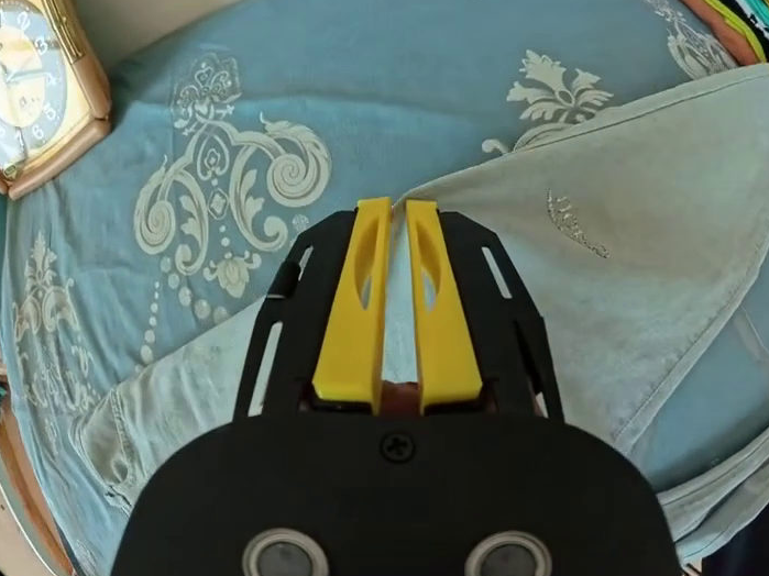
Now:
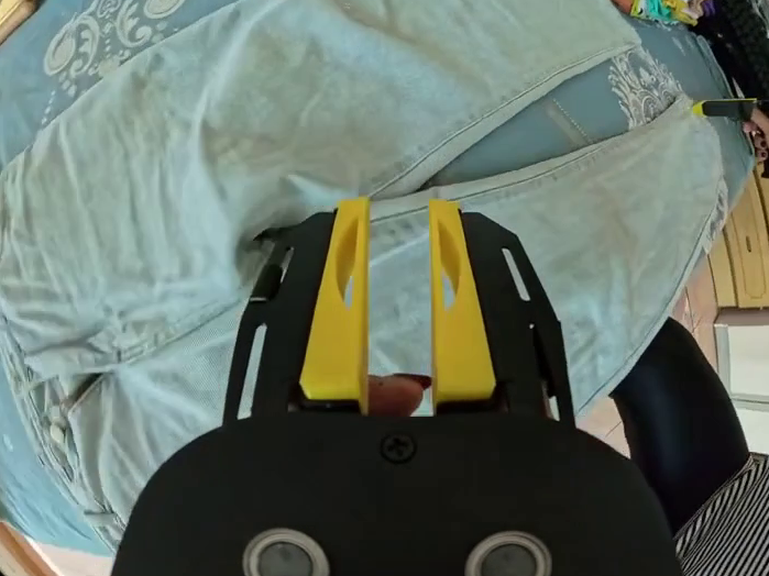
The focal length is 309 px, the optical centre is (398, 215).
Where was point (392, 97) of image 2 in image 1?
[610, 363]
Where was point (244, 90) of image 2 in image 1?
hidden
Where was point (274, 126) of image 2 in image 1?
hidden
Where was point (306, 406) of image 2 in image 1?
on the gripper
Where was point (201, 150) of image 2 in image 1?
hidden
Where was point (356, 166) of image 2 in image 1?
hidden
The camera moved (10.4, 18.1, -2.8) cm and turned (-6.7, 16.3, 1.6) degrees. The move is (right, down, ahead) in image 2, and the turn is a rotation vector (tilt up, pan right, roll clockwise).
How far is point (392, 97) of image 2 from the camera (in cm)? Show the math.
In image 1: (610, 363)
Lens distortion: too large to triangulate
Estimated depth ≈ 25.4 cm
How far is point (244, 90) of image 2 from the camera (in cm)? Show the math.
In image 1: hidden, so can't triangulate
Estimated depth ≈ 21.3 cm
